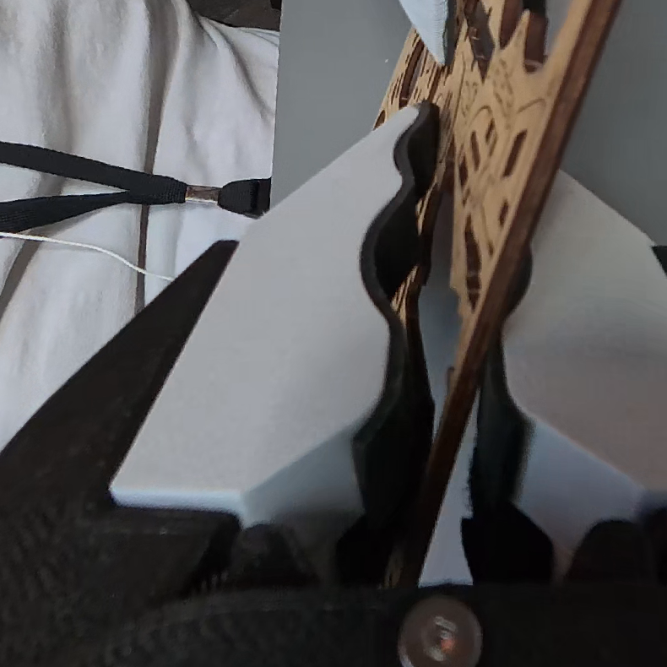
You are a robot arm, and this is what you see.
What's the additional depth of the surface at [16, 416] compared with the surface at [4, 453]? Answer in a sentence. The distance from the camera to the surface at [16, 416] exceeds that to the surface at [4, 453] by 23.9cm.
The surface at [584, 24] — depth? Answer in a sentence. In this image, the depth of the surface at [584, 24] is roughly 5.2cm.
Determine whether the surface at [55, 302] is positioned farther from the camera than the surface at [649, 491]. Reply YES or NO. YES
